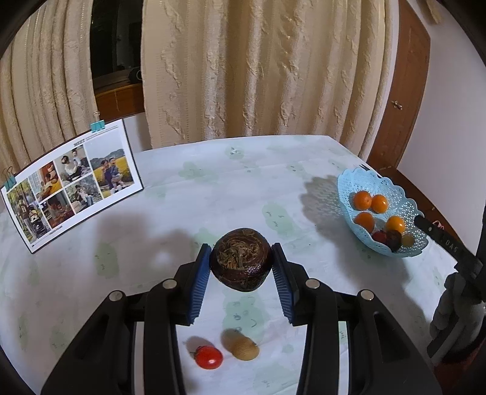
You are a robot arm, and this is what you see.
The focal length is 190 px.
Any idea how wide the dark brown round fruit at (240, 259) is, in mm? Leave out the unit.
37
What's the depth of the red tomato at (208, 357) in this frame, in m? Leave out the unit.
0.127
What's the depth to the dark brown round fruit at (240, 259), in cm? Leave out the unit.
10.4
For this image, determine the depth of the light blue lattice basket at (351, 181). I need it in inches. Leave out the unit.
12.9
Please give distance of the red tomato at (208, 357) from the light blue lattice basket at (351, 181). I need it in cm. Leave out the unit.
37.0
